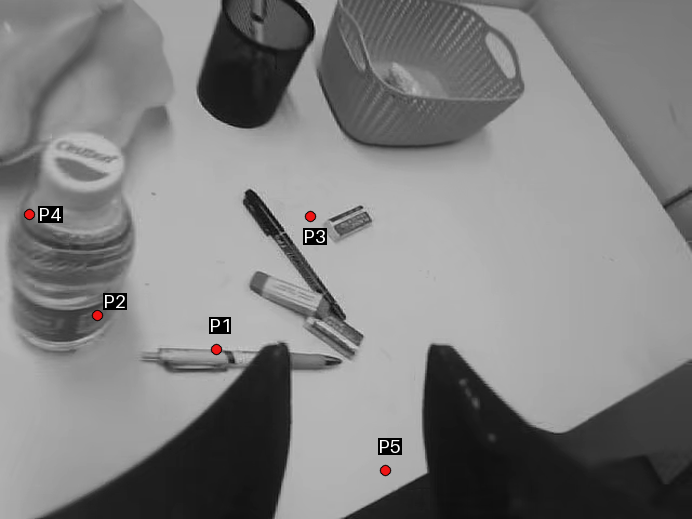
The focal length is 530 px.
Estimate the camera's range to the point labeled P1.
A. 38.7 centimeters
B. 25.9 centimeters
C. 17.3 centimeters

A

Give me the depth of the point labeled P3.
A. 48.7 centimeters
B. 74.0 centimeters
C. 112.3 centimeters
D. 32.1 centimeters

A

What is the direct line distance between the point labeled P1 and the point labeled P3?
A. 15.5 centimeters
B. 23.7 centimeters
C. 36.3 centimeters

A

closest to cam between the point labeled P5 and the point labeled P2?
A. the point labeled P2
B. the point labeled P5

A

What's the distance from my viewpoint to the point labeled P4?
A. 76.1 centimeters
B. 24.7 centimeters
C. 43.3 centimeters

B

